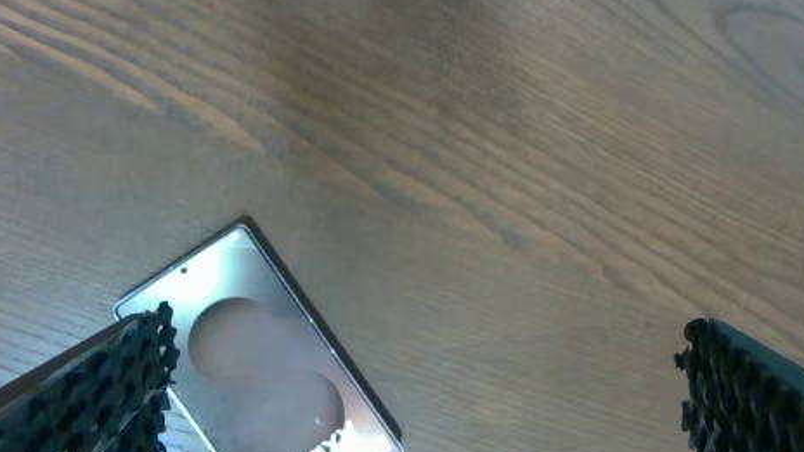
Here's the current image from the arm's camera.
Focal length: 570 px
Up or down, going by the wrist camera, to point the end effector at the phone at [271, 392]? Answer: down
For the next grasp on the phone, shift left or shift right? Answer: left
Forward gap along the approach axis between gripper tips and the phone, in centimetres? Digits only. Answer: 14.5
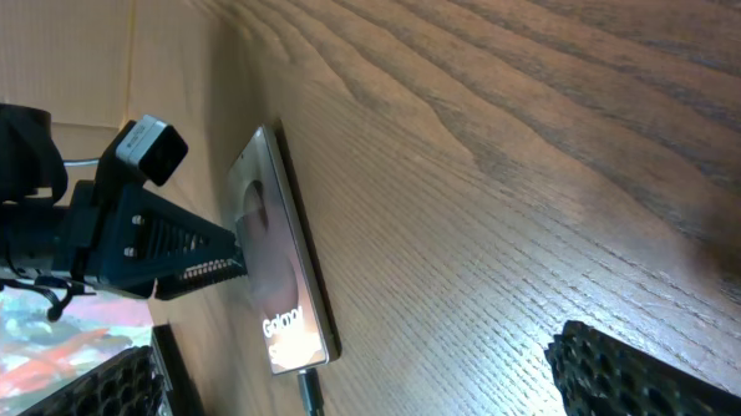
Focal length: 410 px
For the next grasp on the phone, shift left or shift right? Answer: left
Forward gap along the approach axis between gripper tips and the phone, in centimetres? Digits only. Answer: 15.1
